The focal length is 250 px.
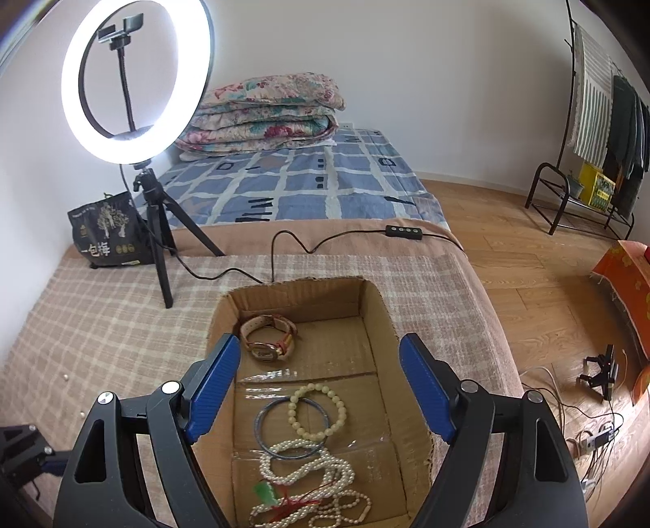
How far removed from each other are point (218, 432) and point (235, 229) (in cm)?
37.1

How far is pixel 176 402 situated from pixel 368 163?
0.852 meters

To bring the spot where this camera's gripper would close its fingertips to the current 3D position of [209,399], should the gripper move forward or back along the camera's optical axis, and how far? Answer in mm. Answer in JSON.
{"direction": "back", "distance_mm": 54}

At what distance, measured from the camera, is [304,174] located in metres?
0.708

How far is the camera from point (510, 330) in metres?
0.619

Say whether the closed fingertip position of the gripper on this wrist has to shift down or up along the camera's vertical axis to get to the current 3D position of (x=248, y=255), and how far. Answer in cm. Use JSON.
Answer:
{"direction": "up", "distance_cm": 6.0}

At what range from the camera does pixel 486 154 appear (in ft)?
4.118

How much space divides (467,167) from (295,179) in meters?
1.309

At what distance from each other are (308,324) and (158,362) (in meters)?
0.205

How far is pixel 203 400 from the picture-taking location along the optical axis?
0.235ft

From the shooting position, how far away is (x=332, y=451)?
0.186 m

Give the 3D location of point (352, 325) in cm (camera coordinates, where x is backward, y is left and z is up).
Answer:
(-29.1, -3.9, -6.6)

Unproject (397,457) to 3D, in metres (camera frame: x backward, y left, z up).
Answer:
(-0.173, -0.071, -0.171)

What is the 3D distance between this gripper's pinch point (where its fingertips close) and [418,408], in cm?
11.1

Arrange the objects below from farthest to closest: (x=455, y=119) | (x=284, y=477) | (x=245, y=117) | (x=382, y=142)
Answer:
(x=455, y=119)
(x=382, y=142)
(x=245, y=117)
(x=284, y=477)

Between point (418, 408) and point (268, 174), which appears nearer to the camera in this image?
point (418, 408)

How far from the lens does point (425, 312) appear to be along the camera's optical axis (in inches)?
11.95

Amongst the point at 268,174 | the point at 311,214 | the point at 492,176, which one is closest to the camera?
the point at 311,214

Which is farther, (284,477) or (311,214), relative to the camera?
(311,214)

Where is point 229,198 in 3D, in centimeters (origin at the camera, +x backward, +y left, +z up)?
(-61.0, 23.7, 18.8)

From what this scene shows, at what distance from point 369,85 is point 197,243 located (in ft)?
4.145

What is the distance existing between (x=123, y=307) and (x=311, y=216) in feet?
1.341

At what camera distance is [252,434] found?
0.199 metres

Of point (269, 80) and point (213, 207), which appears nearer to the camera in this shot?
point (213, 207)

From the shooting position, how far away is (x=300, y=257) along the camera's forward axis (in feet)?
1.292

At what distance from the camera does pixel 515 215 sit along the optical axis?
1.144m

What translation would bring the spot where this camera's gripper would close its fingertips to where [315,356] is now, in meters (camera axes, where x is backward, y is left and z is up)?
(-0.135, 0.006, -0.059)
